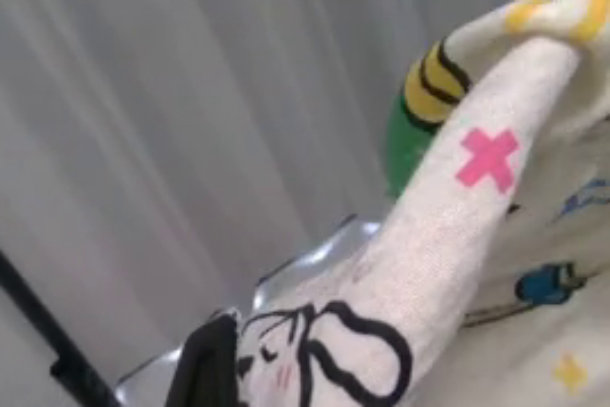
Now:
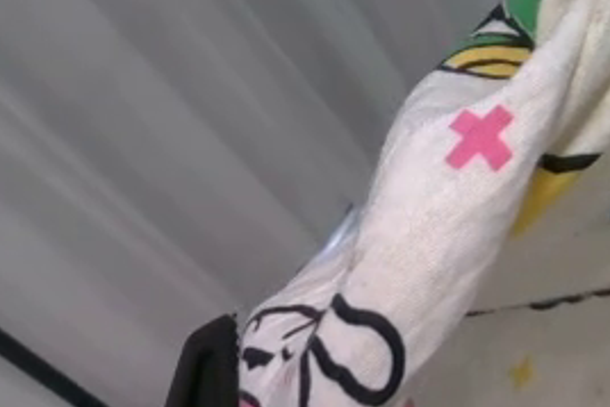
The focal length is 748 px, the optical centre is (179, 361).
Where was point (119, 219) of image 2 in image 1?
[130, 164]
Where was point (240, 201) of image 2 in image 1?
[251, 180]
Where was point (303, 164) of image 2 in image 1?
[322, 162]
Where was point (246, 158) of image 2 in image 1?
[270, 139]
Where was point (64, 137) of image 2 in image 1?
[100, 66]
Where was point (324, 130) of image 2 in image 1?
[352, 135]
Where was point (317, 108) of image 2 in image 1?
[352, 110]
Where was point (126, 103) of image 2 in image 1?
[170, 50]
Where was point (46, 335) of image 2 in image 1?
[26, 258]
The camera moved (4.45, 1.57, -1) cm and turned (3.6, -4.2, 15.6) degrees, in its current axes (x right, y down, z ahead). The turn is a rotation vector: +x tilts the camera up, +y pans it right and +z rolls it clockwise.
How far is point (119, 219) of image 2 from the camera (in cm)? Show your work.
Same point in image 1: (130, 164)
Lens distortion: small
With the camera's turn undone = (130, 164) rotated by (-3.6, 4.2, -15.6) degrees = (141, 226)
Parallax in x = 141 - 119 = 22 px
Pixels from centre = 141 - 179 = -38 px
Depth = (focal length * move right - pixels from centre * move ahead) / parallax = (748 * 4.45 - (-38) * (-1)) / 22 = (3328.6 - 38) / 22 = 3290.6 / 22 = 149.6 cm
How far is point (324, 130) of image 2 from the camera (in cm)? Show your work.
Same point in image 1: (352, 135)
Lens distortion: small
With the camera's turn undone = (352, 135) rotated by (-3.6, 4.2, -15.6) degrees = (345, 136)
Parallax in x = 345 - 324 = 21 px
Pixels from centre = 345 - 179 = 166 px
Depth = (focal length * move right - pixels from centre * move ahead) / parallax = (748 * 4.45 - 166 * (-1)) / 21 = (3328.6 - (-166)) / 21 = 3494.6 / 21 = 166.4 cm
